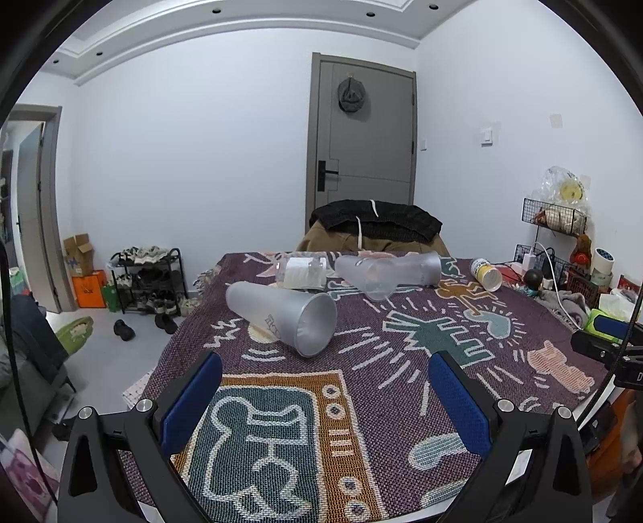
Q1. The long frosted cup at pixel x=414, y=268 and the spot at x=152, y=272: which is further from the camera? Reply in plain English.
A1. The spot at x=152, y=272 is the more distant one.

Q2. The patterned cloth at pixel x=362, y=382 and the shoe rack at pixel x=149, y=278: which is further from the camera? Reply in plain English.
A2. The shoe rack is the more distant one.

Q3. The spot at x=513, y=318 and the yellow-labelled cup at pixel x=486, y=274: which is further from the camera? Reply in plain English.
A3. The yellow-labelled cup at pixel x=486, y=274 is the more distant one.

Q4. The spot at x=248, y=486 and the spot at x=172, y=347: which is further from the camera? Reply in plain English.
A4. The spot at x=172, y=347 is the more distant one.

